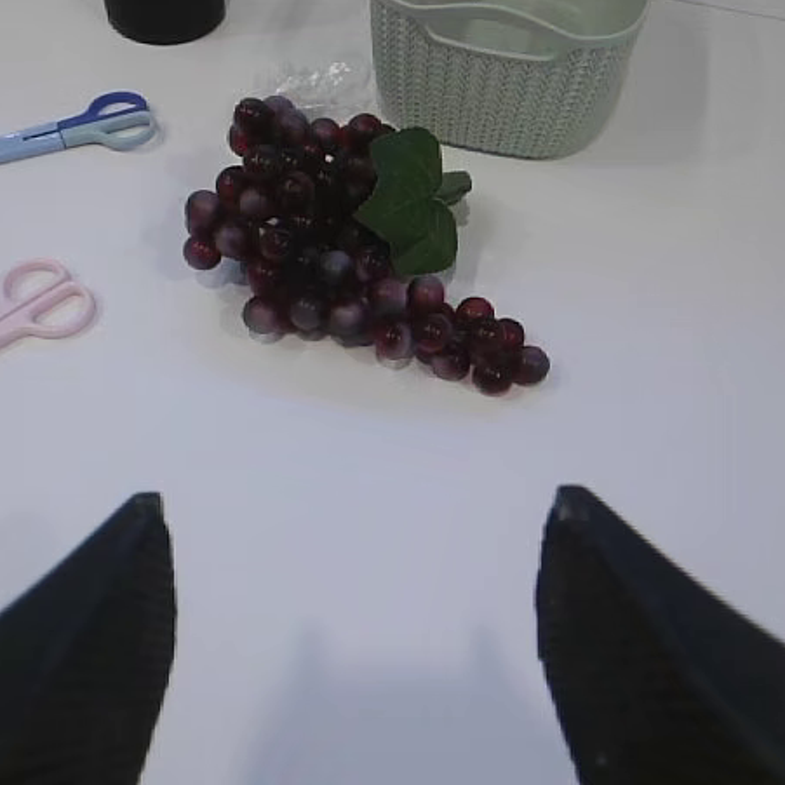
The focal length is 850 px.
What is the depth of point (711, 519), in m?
0.37
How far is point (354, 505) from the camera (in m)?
0.37
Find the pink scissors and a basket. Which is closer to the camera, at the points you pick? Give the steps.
Pink scissors: at (13, 319), depth ≈ 41.3 cm
Basket: at (503, 46), depth ≈ 45.6 cm
Comparison: 41.3 < 45.6
Closer to the camera: pink scissors
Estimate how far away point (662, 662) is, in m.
0.08
